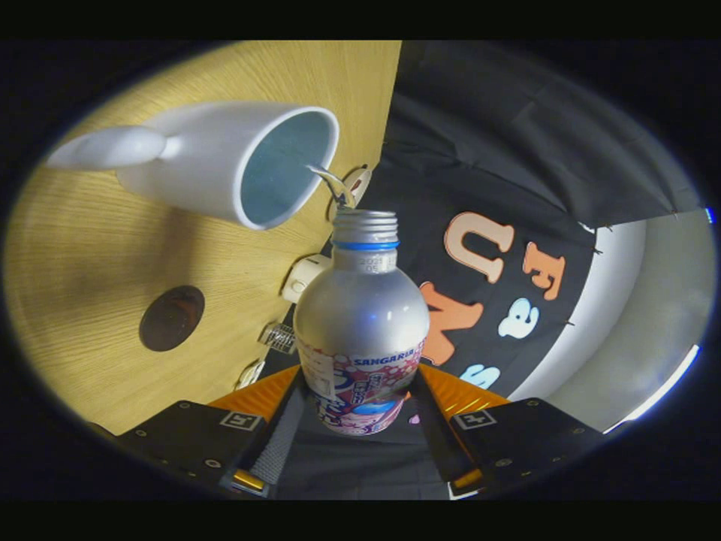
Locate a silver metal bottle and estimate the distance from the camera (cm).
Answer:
(361, 323), 9.6 cm

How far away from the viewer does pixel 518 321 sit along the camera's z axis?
79.7 centimetres

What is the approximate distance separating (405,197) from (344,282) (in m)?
0.767

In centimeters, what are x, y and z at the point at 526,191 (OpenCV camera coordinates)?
(68.7, -37.3, 76.5)

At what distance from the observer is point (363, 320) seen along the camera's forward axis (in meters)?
0.096

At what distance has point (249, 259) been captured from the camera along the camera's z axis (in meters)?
0.312

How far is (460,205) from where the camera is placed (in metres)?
0.784

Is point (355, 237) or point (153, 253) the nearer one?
point (355, 237)

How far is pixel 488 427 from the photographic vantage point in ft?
0.199

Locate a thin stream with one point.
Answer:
(330, 180)

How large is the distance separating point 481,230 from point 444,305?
33.9cm

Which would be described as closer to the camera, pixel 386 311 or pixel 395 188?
pixel 386 311

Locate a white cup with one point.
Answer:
(218,161)

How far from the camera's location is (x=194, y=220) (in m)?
0.170

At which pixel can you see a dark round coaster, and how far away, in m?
(171, 318), 0.188 m

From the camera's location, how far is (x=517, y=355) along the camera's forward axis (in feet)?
2.660

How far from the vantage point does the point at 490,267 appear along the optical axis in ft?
2.586

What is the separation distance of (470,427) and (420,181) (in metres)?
0.867

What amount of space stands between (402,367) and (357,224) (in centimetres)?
7.9

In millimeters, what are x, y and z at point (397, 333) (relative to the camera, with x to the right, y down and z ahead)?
(16, 31, 99)

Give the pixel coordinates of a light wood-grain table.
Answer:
[90,248]
